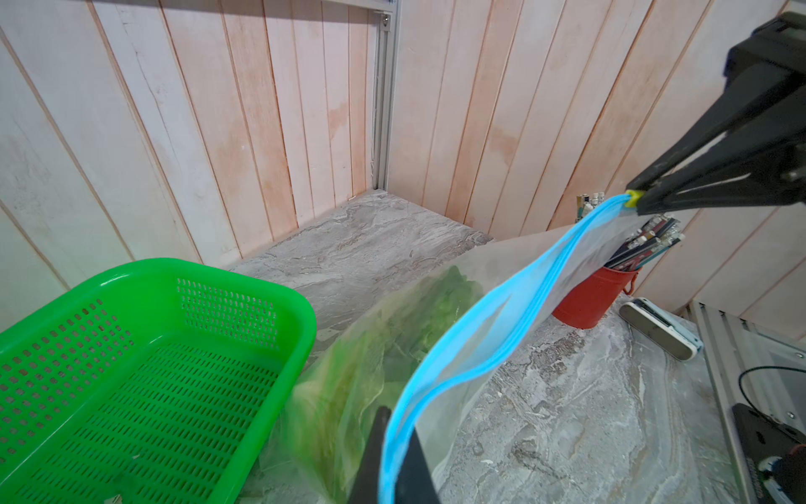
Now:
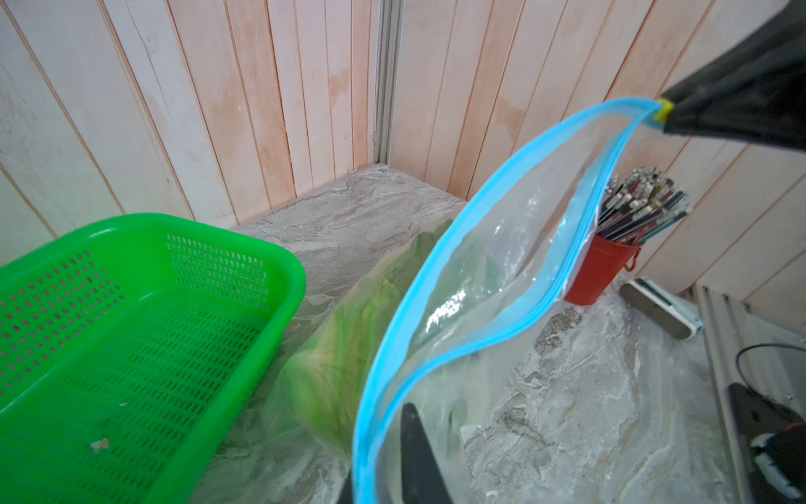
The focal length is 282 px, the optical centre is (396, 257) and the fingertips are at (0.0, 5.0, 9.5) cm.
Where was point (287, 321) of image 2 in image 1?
[300, 364]
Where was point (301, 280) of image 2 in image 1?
[312, 322]
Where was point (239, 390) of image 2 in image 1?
[259, 439]
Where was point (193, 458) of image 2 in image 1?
out of view
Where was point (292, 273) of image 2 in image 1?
[303, 315]
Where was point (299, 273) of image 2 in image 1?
[309, 314]
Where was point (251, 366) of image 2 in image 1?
[269, 413]
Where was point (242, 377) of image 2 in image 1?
[262, 425]
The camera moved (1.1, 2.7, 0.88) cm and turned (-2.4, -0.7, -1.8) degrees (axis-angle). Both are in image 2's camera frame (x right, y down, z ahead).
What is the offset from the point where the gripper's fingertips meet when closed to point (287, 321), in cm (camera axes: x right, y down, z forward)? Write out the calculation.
Same point in image 1: (300, 364)
Lens distortion: small, but non-square pixels can throw off triangulation
Estimated depth ≈ 26.4 cm
Right of the camera ≈ -10.2 cm
Down from the camera ≈ 5.6 cm
From the fingertips = (right, down, depth) - fingertips = (-10.2, 5.6, 26.4) - (0.0, 5.0, 9.5) = (-10.2, 0.6, 16.9) cm
Between the fingers? no
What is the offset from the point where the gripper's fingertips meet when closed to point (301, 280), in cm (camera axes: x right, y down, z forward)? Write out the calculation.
Same point in image 1: (312, 322)
Lens distortion: small, but non-square pixels can throw off triangulation
Estimated depth ≈ 29.4 cm
Right of the camera = (x - centre x) · depth / focal length = (301 - 396) · 29.4 / 282 = -9.9 cm
Down from the camera = (y - centre y) · depth / focal length = (280 - 257) · 29.4 / 282 = 2.4 cm
From the fingertips = (right, down, depth) - fingertips = (-9.9, 2.4, 29.4) - (0.0, 5.0, 9.5) = (-9.9, -2.6, 19.9) cm
Between the fingers? no
